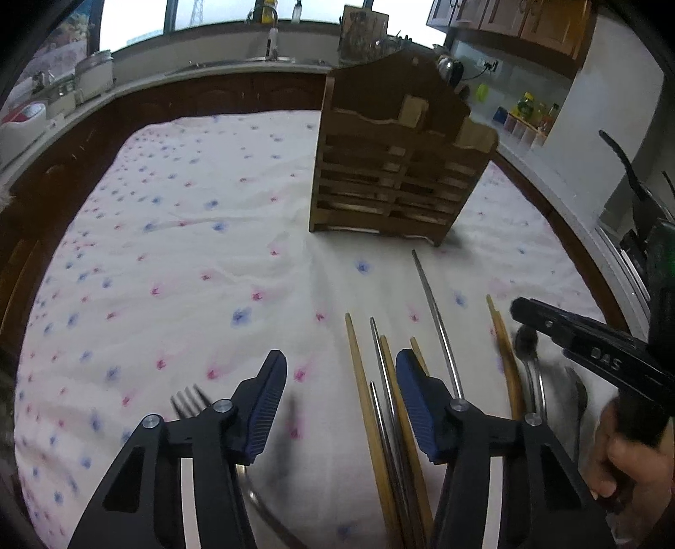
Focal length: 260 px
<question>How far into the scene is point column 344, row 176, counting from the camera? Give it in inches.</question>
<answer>~7.3 inches</answer>
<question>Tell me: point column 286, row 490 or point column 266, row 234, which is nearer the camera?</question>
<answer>point column 286, row 490</answer>
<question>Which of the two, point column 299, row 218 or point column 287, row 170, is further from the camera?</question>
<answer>point column 287, row 170</answer>
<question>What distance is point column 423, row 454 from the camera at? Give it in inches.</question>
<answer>~5.4 inches</answer>
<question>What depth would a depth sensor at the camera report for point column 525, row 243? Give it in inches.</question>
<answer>~12.4 inches</answer>
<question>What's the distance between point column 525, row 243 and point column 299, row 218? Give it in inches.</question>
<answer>~12.8 inches</answer>
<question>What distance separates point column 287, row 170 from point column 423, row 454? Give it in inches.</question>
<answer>~12.6 inches</answer>
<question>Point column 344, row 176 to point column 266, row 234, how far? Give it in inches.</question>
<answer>~3.5 inches</answer>
